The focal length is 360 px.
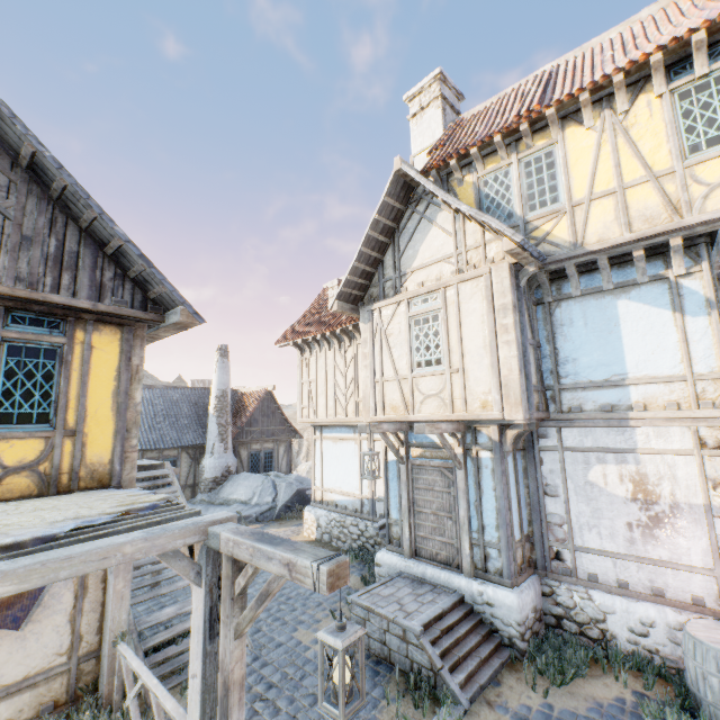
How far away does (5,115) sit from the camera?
15.6 feet

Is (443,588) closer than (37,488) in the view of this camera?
No

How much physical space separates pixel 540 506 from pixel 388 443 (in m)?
3.24

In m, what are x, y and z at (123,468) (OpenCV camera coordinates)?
(-3.99, 1.83, 6.06)

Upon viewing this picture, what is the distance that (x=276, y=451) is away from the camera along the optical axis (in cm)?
2097

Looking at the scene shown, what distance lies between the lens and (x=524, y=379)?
6750 mm

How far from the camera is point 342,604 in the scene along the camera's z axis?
8047 mm

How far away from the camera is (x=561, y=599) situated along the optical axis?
659 centimetres

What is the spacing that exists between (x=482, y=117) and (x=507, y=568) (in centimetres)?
1058

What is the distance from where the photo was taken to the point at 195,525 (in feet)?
12.4

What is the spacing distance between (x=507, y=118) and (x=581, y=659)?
1074 cm

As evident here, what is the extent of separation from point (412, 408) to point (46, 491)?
651cm

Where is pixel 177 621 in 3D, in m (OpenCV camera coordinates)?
(-3.83, 5.47, 7.54)

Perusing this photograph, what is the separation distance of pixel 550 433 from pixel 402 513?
364cm

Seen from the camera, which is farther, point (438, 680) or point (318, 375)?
point (318, 375)

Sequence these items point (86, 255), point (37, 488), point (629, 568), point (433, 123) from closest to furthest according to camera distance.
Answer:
point (37, 488) < point (86, 255) < point (629, 568) < point (433, 123)

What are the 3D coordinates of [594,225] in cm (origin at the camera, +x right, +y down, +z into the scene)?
(428, -245, 656)

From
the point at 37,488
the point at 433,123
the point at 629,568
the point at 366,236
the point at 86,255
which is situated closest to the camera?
the point at 37,488

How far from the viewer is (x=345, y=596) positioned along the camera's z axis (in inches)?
331

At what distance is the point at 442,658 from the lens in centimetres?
559

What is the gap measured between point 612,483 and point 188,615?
8951 mm

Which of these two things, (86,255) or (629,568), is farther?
(629,568)

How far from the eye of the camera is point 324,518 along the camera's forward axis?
1226 centimetres
